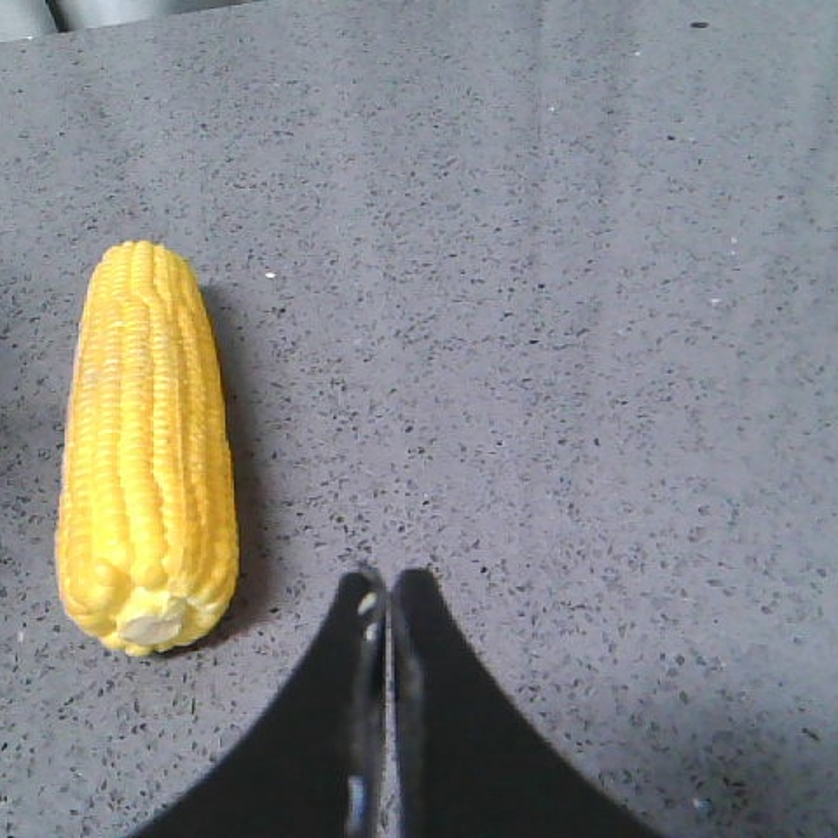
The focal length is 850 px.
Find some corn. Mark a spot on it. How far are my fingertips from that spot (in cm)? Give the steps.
Where the fingertips would meet: at (388, 632), depth ≈ 11.7 cm
Corn: at (145, 540), depth ≈ 22.7 cm
Forward = object depth - fingertip depth = 22.7 - 11.7 = 11.0 cm
Right of the fingertips ≈ -6.4 cm
Down from the fingertips ≈ 0.5 cm
Total distance = √(forward² + right² + down²) = √(11.0² + (-6.4)² + 0.5²) = 12.7 cm
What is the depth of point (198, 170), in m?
0.420
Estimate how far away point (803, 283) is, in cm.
32.8
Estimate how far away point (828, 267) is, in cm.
33.2
